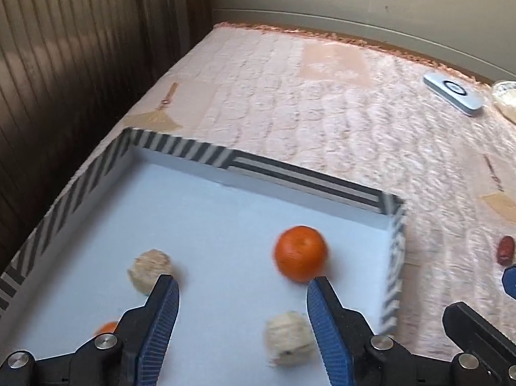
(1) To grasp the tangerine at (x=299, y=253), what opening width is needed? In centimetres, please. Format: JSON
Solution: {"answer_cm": 3.1}
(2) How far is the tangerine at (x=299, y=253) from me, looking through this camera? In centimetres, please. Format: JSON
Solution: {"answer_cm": 17.5}
